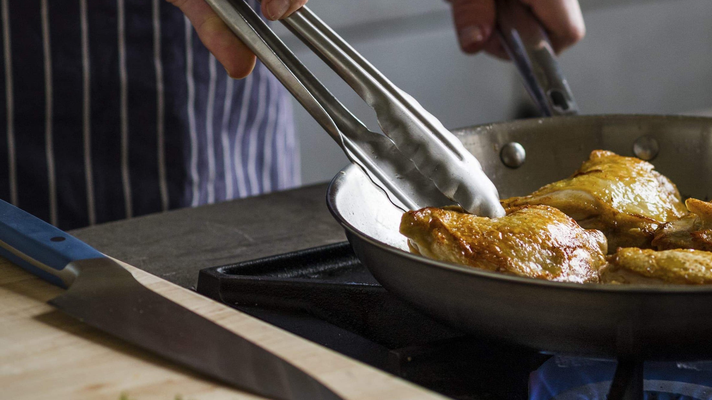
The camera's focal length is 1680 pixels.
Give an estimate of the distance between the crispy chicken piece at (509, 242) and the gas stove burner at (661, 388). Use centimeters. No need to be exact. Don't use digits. eleven centimetres
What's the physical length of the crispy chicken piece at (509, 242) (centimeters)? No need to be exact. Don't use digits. eleven centimetres
